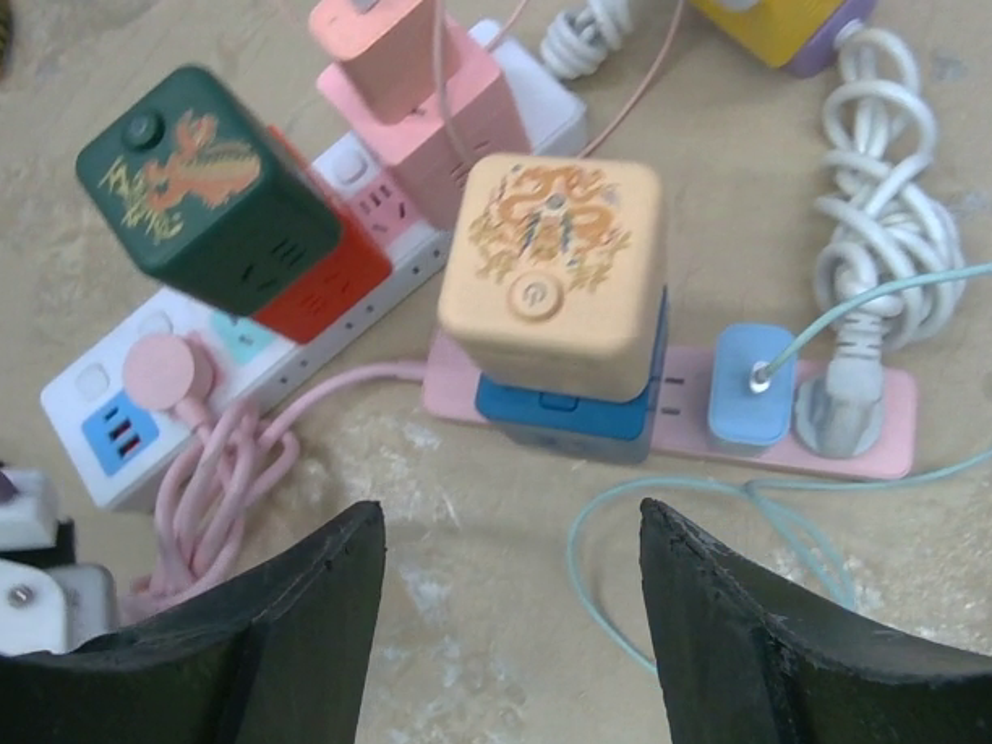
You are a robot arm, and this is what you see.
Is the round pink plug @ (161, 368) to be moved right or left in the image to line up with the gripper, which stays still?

right

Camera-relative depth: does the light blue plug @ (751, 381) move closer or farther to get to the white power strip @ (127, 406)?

farther

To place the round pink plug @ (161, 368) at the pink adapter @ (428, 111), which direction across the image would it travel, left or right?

right

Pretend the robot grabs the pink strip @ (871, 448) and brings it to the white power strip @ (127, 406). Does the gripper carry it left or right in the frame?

left

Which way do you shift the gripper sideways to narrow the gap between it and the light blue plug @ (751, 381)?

right

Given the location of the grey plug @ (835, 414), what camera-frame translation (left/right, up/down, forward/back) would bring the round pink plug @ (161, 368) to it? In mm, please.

280 millimetres right / 19 millimetres down / 60 millimetres back

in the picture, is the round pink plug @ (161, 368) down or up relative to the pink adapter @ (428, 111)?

down

